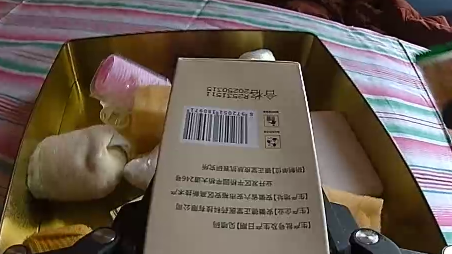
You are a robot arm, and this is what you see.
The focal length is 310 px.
Query: I'd like to know the distance between the pink roll seen at (127,75) and the gold-lined box seen at (357,99).
Result: Around 19.9 cm.
Query: Please compute the straight-line distance between the barcode seen at (217,127) and the cream pouch seen at (74,166).
Result: Around 13.6 cm.
Query: From where this photo was taken, how far away is the cream pouch?
Result: Around 18.4 cm.
Query: Next: overall length of the barcode.
Result: Around 2.4 cm.
Query: Tell me which of the gold-lined box and the barcode sits nearer to the lens.
Result: The barcode.
